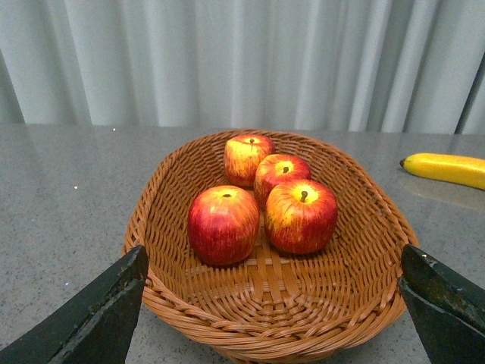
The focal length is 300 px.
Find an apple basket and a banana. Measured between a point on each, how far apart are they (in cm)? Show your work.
Apple basket: at (273, 307), depth ~ 24.7 cm
Banana: at (460, 170), depth ~ 44.9 cm
Difference in the image plane ~ 32.5 cm
Depth difference = 44.9 - 24.7 = 20.2 cm
Distance = sqrt(difference in the image plane**2 + depth difference**2) = sqrt(32.5**2 + 20.2**2) = 38.3 cm
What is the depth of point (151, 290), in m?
0.19
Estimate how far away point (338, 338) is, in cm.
16.3
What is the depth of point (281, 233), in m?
0.28
